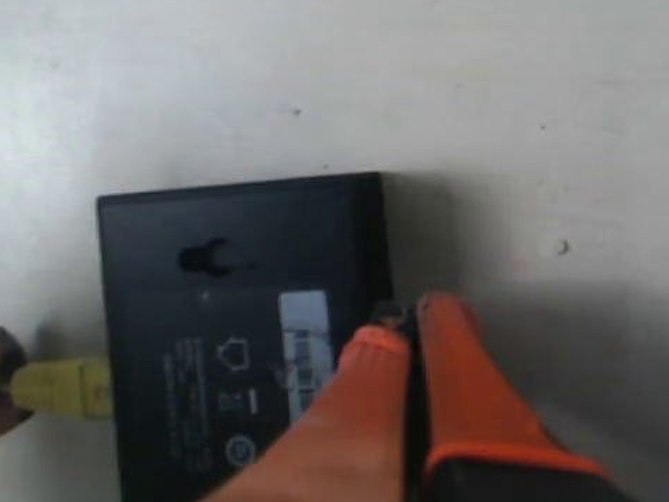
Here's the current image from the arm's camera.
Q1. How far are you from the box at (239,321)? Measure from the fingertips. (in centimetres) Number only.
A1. 3.3

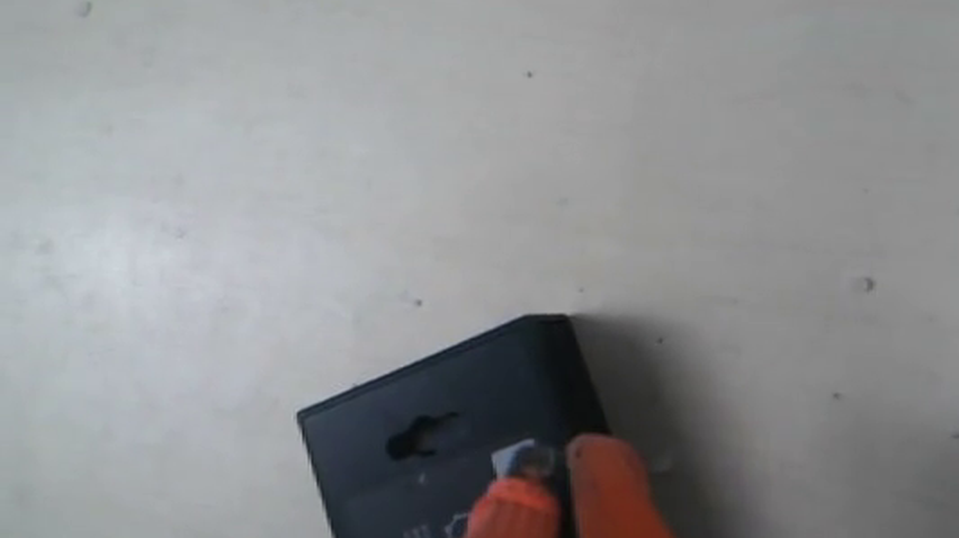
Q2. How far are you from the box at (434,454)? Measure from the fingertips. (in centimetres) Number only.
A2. 4.8

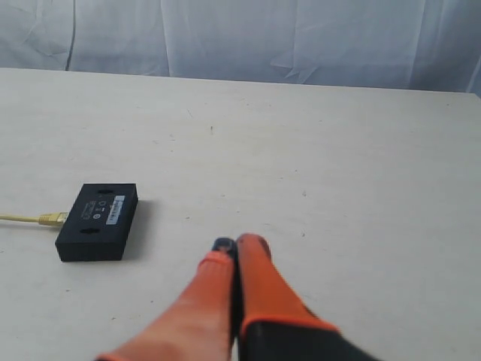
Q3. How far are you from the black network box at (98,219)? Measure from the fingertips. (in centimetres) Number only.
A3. 25.0

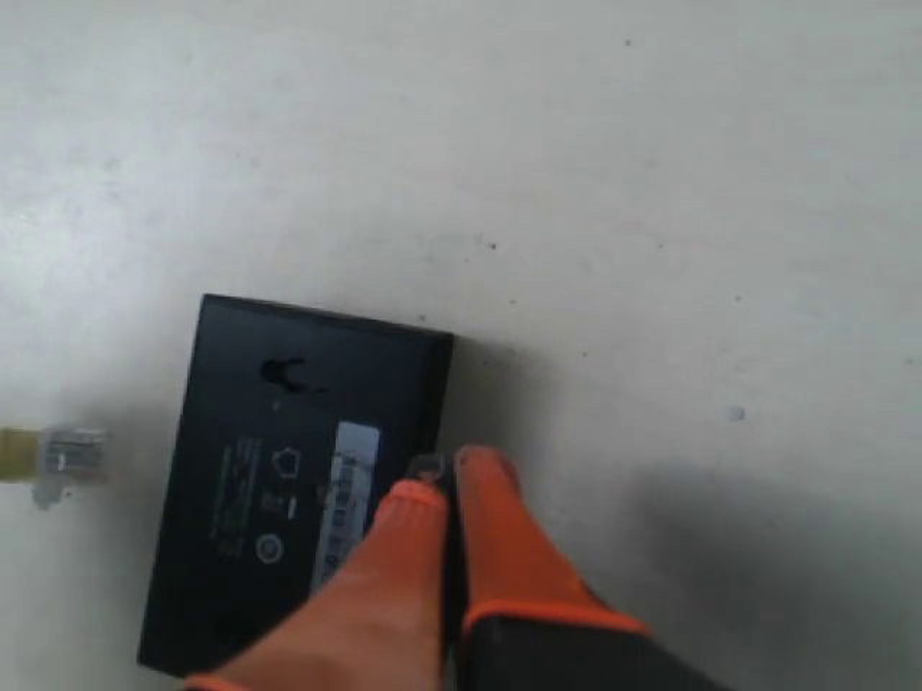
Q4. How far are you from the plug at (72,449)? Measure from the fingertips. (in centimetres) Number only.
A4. 11.8

